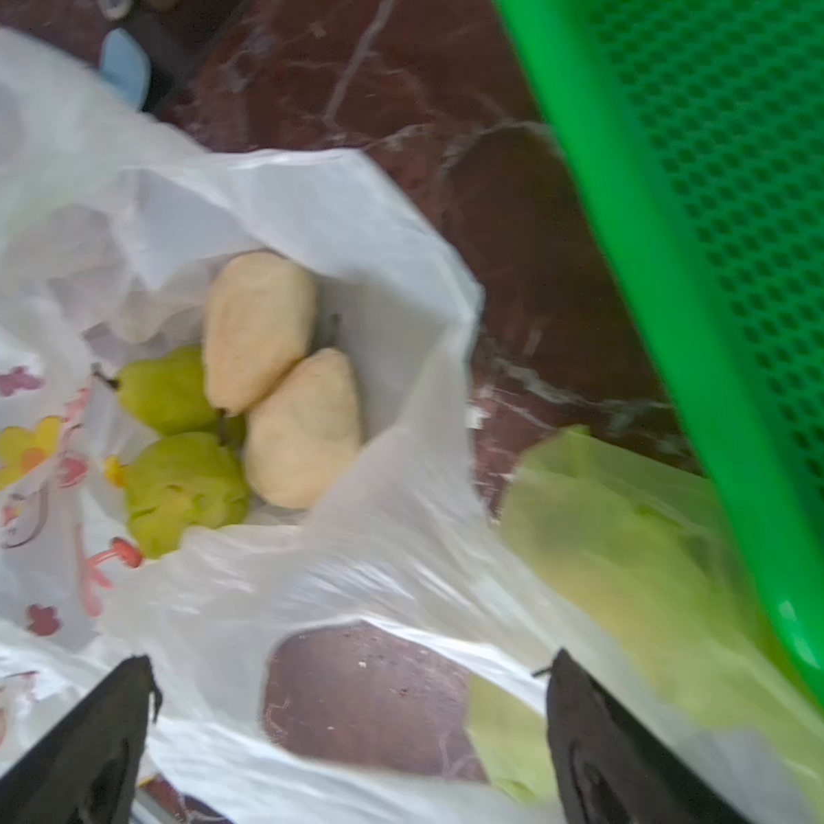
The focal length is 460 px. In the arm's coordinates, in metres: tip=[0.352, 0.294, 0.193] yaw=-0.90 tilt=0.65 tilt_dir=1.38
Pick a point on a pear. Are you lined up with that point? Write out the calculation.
Pear: at (306, 427)
Spot straight below the gripper: (493, 518)
Error right in the image ~ -0.087 m
Error up in the image ~ 0.047 m
Image right, in the arm's axes = (cos(yaw), sin(yaw)) = (cos(-0.90), sin(-0.90)) = (0.622, -0.783)
Image up, in the arm's axes = (-sin(yaw), cos(yaw)) = (0.783, 0.622)
Move = error right * image right + error up * image up = -0.087 * (0.622, -0.783) + 0.047 * (0.783, 0.622) = (-0.017, 0.097) m
Goal = tip + move = (0.352, 0.294) + (-0.017, 0.097) = (0.335, 0.391) m
Length of the move = sqrt((-0.017)**2 + 0.097**2) = 0.098 m
Lined up (within 0.02 m)? 0.098 >= 0.02, so no
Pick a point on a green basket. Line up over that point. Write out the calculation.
Green basket: at (792, 141)
Spot straight below the gripper: (493, 518)
Error right in the image ~ 0.126 m
Error up in the image ~ 0.165 m
Image right, in the arm's axes = (cos(yaw), sin(yaw)) = (cos(-0.90), sin(-0.90)) = (0.622, -0.783)
Image up, in the arm's axes = (-sin(yaw), cos(yaw)) = (0.783, 0.622)
Move = error right * image right + error up * image up = 0.126 * (0.622, -0.783) + 0.165 * (0.783, 0.622) = (0.208, 0.004) m
Goal = tip + move = (0.352, 0.294) + (0.208, 0.004) = (0.560, 0.298) m
Length of the move = sqrt(0.208**2 + 0.004**2) = 0.208 m
Already lined up (within 0.02 m)? 0.208 >= 0.02, so no
